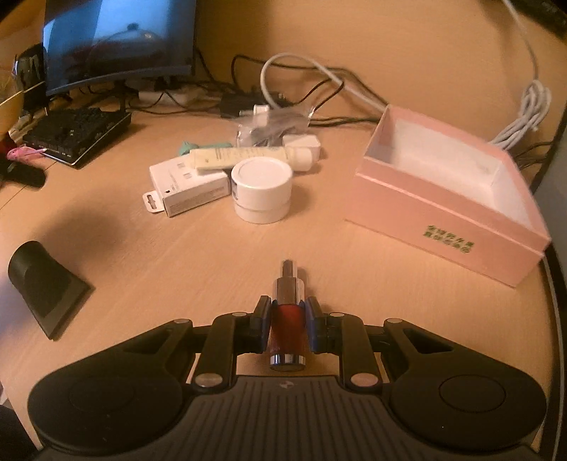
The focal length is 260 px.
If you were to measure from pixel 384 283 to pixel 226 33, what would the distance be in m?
0.51

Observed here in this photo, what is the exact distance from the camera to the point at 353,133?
0.39 metres

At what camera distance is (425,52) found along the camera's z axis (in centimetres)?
27.9

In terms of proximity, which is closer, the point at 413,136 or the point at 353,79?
the point at 413,136

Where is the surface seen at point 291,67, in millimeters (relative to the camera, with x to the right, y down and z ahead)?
(10, -290, 378)

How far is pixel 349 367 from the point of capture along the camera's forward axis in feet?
0.20

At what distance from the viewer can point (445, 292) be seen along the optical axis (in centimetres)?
19.0

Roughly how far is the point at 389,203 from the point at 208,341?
18.4 cm

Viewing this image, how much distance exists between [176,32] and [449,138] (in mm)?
430

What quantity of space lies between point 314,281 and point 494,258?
169 millimetres

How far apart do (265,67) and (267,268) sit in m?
0.32

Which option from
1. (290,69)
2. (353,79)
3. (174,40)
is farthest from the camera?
(290,69)

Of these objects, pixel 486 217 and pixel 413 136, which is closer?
pixel 486 217

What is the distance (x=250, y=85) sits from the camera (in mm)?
447

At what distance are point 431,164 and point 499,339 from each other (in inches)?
10.51

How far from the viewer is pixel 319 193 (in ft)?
0.89

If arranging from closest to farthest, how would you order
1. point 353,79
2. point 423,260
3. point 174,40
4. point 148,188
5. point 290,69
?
point 423,260
point 148,188
point 174,40
point 353,79
point 290,69

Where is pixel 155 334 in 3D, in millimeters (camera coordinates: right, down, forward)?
(-43, 31, 76)

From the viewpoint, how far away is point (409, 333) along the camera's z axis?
3.16 inches

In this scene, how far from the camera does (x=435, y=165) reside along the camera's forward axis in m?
0.33

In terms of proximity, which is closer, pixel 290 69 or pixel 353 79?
pixel 353 79

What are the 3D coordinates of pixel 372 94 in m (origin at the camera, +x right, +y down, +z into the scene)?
(0.137, -0.229, 0.356)

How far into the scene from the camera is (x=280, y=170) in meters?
0.23
